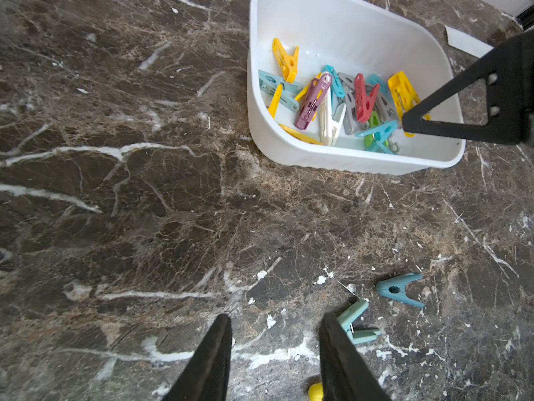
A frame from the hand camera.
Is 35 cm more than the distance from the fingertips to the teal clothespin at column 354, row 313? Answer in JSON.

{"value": true}

